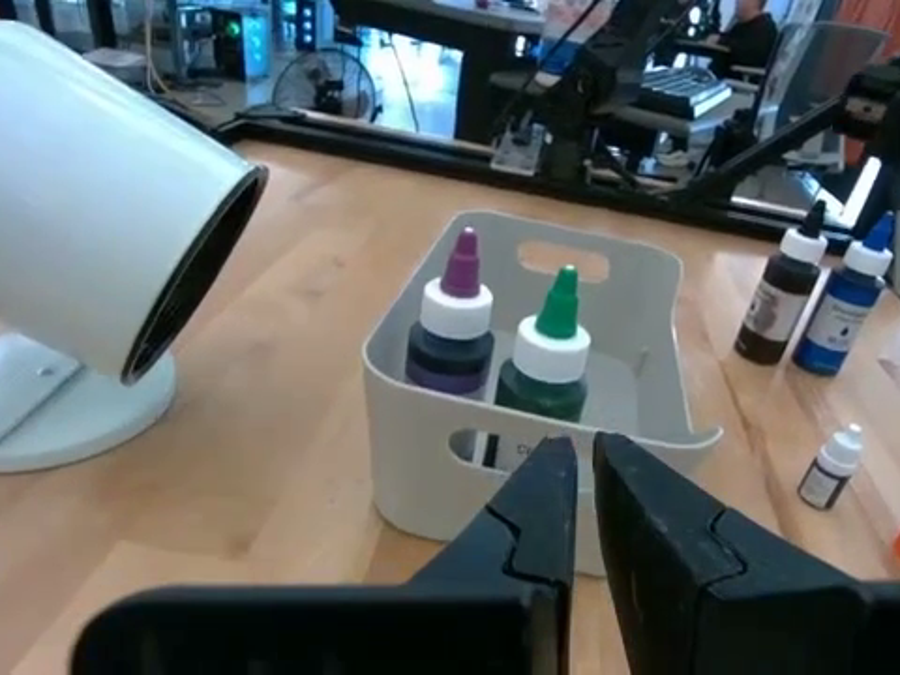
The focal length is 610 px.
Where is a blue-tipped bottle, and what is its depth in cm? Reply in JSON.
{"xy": [852, 289], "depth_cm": 41.0}
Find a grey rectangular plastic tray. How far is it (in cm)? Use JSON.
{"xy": [432, 486], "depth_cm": 23.8}
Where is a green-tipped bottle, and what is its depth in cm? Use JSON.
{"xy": [540, 381], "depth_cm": 22.2}
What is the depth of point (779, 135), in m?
0.66
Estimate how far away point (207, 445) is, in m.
0.29
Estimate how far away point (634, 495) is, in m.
0.08
